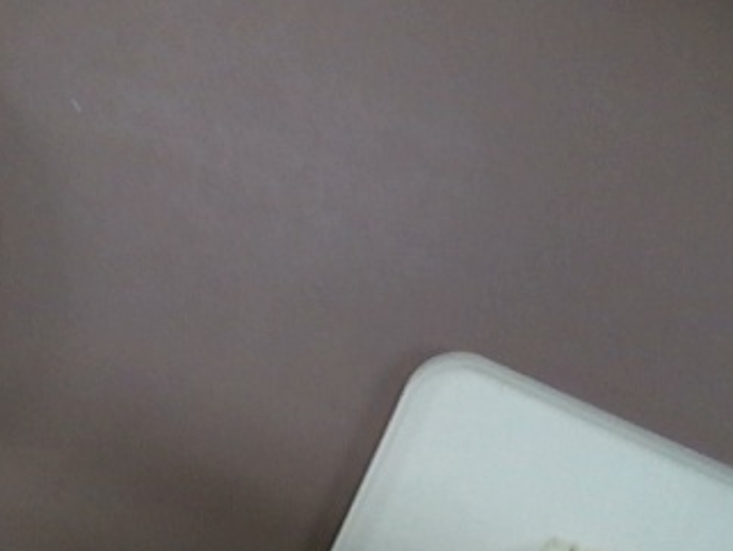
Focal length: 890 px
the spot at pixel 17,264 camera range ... 19.6 in
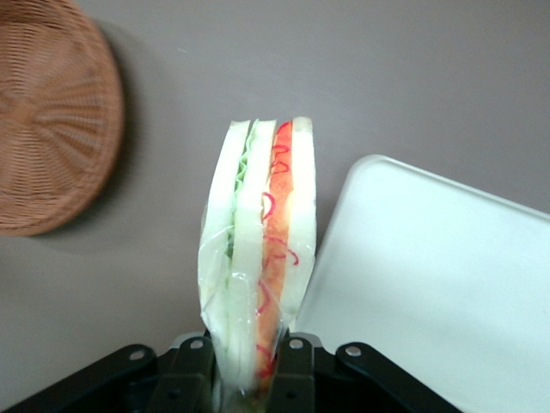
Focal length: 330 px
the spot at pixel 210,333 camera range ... 4.9 in
